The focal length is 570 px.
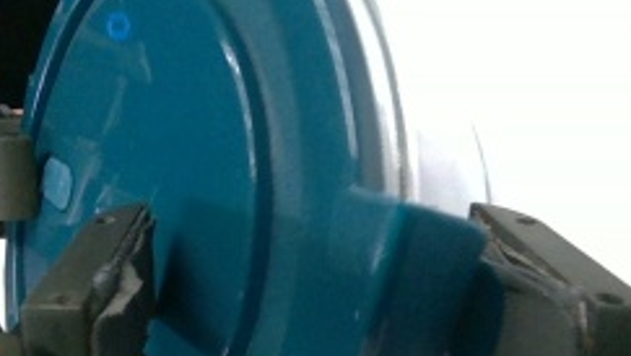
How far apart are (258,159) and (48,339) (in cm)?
3.6

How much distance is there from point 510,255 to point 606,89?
0.08 meters

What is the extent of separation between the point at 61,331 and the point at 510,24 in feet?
0.48

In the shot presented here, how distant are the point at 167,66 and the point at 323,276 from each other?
0.06m

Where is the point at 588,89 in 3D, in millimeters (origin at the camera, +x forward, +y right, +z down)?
(145, 66, -21)

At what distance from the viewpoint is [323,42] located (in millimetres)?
75

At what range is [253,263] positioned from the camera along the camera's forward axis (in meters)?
0.08

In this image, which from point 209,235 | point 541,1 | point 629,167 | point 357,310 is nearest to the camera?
point 357,310

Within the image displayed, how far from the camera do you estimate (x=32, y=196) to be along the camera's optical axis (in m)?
0.17

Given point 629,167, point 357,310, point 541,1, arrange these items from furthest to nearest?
point 541,1, point 629,167, point 357,310

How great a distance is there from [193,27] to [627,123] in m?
0.10

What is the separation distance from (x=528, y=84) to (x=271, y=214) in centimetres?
10.3

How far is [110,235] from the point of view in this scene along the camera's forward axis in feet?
0.26

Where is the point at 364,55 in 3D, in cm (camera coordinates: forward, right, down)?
(7.3, 0.6, -1.5)

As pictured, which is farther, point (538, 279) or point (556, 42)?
point (556, 42)

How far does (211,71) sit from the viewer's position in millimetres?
92

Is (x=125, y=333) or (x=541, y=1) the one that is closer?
(x=125, y=333)

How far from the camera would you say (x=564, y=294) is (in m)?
0.07

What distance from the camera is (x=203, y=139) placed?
0.304 feet

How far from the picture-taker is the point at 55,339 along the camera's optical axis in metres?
0.06

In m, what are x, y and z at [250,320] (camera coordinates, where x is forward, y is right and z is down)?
(0.081, -0.010, 0.021)

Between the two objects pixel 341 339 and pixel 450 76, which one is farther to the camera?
pixel 450 76

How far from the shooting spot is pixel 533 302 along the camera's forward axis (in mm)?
74
